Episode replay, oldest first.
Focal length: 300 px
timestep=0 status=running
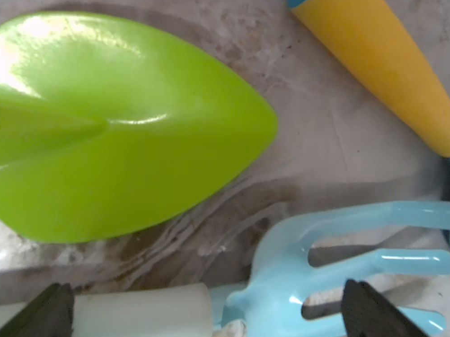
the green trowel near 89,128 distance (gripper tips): 7 centimeters
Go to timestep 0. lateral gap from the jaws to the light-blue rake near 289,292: right by 3 centimeters
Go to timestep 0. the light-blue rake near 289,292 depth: 13 centimeters
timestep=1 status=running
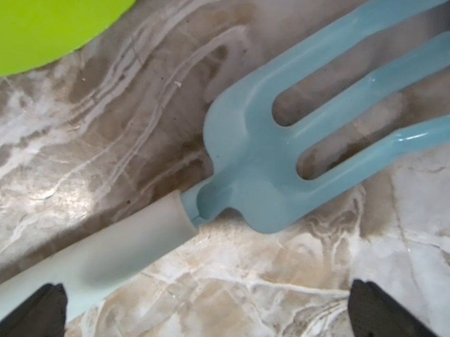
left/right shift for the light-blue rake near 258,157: right by 2 centimeters
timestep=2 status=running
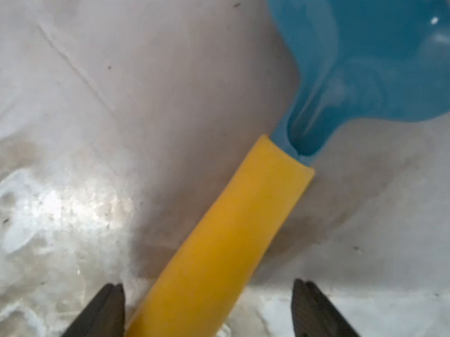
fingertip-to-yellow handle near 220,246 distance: 2 centimeters
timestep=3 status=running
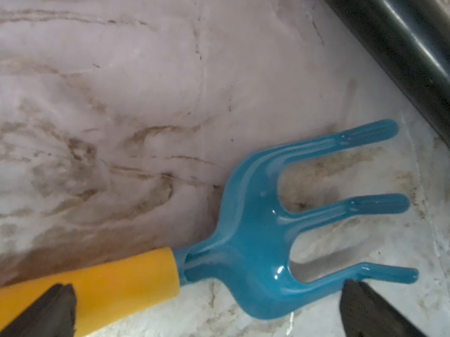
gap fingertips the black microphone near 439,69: 14 centimeters
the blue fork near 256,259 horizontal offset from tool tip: right by 2 centimeters
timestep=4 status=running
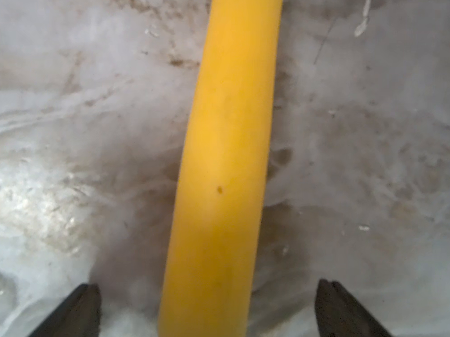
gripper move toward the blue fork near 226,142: right by 0 centimeters, up by 5 centimeters, forward by 0 centimeters
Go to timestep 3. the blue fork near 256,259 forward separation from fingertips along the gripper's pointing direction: 3 centimeters
